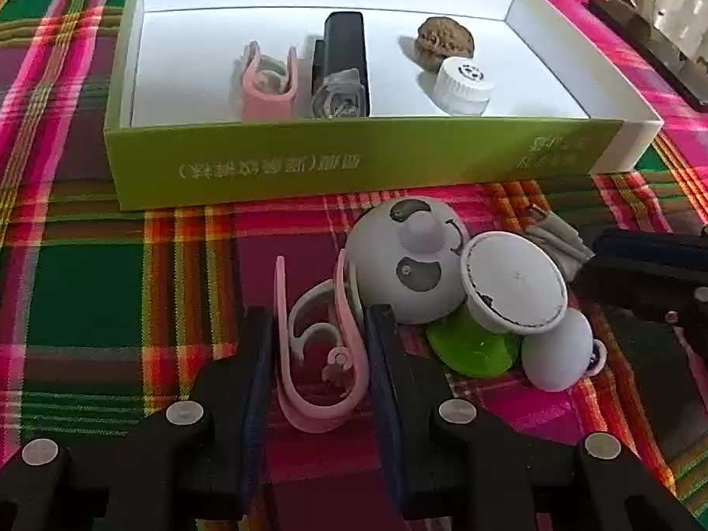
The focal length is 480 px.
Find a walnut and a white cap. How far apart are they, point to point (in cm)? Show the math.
Walnut: pixel (440, 39), depth ~ 22.4 cm
White cap: pixel (461, 91), depth ~ 20.6 cm
Gap across the image ~ 3.1 cm
Depth gap = 22.4 - 20.6 = 1.8 cm
Total distance = sqrt(gap across the image**2 + depth gap**2) = sqrt(3.1**2 + 1.8**2) = 3.6 cm
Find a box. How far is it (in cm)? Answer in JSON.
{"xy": [240, 158], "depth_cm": 14.7}
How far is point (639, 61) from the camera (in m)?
0.326
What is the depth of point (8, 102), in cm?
18.6
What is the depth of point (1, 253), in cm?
13.7
